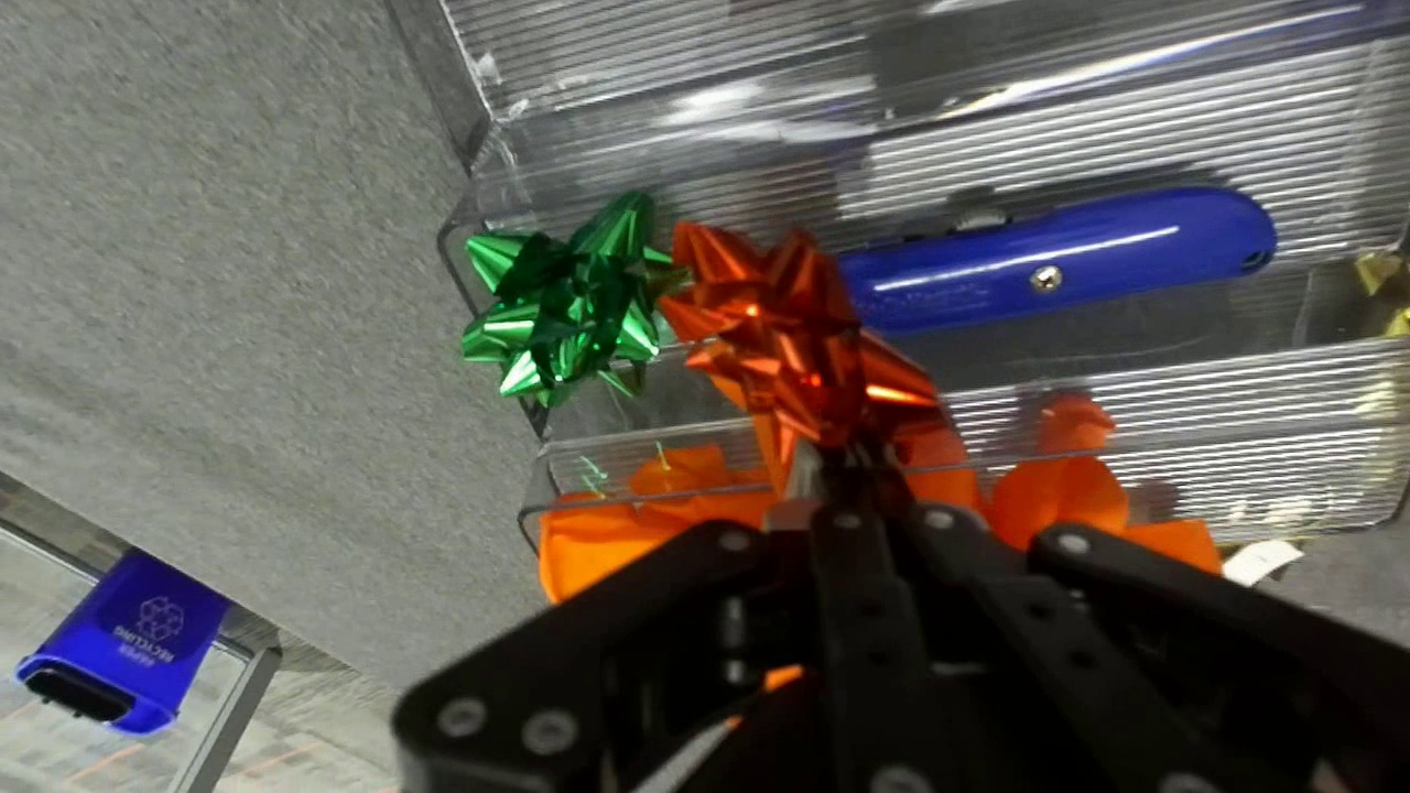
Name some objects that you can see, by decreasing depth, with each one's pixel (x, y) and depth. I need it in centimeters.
- blue recycling bin: [126, 659], 160.0 cm
- clear plastic organizer tray: [852, 123], 23.1 cm
- green gift bow: [564, 315], 22.1 cm
- orange gift bow: [1037, 495], 22.0 cm
- blue utility knife: [1126, 245], 20.6 cm
- orange gift bow: [778, 329], 15.2 cm

